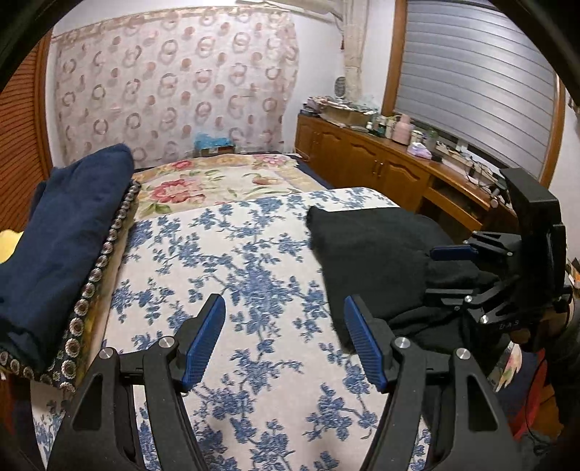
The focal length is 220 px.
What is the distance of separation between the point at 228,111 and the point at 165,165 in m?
0.864

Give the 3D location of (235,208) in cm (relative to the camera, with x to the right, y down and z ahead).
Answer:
(-8.0, -5.8, 35.0)

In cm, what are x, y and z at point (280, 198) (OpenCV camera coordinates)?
(-1.0, -8.0, 39.1)

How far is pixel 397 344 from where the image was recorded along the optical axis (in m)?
0.071

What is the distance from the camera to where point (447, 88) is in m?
0.984

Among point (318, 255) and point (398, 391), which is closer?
point (398, 391)

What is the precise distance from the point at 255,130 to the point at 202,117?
1.615 feet

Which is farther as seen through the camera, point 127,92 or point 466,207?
point 127,92

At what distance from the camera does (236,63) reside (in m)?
1.365

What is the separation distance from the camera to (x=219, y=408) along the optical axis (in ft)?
0.440

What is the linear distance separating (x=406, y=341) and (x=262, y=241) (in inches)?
9.41

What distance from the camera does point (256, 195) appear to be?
0.923 meters

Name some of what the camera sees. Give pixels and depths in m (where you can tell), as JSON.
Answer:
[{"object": "wooden cabinet", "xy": [381, 163], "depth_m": 1.278}, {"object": "red-flowered blanket", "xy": [203, 185], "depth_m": 0.949}, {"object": "blue-flowered sheet", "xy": [236, 275], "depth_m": 0.244}, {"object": "folded navy cloth", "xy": [62, 232]}]

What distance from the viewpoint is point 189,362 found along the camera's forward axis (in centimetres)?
6.6

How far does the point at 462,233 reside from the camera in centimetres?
104.5

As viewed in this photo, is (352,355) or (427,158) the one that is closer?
(352,355)

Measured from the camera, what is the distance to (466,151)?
107.7cm

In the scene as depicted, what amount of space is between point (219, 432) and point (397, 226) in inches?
14.58
